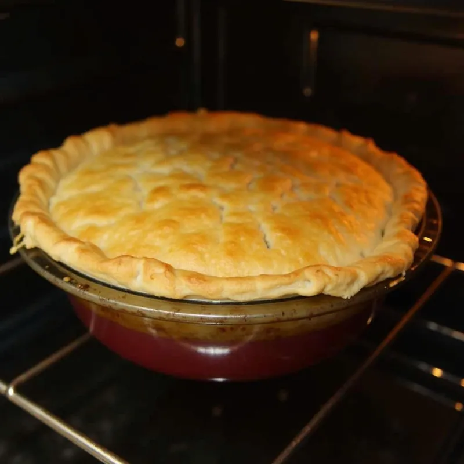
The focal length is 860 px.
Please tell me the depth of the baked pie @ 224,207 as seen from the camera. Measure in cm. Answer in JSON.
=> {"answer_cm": 49.5}
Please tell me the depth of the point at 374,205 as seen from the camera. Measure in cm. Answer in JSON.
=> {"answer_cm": 51.3}
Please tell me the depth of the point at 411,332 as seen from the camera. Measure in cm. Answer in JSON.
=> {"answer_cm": 61.6}
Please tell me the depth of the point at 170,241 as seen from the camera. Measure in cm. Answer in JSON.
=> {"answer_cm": 46.3}
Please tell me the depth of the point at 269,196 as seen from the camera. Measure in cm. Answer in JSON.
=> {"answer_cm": 50.3}
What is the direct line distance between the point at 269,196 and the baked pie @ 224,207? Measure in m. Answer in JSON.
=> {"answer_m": 0.028}
